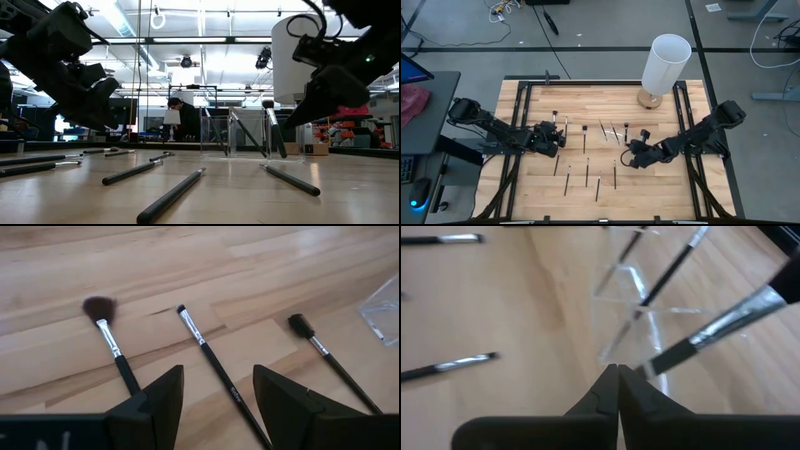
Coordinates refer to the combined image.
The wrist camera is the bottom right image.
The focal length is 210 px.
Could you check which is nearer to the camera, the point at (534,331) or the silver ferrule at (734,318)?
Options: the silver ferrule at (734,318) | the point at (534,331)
the silver ferrule at (734,318)
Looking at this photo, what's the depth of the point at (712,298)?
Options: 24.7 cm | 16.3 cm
24.7 cm
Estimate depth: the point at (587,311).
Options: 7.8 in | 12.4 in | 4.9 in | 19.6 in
7.8 in
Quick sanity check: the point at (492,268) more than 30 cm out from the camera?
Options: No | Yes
No
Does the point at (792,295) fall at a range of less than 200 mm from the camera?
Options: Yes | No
Yes
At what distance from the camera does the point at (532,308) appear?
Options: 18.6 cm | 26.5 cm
18.6 cm
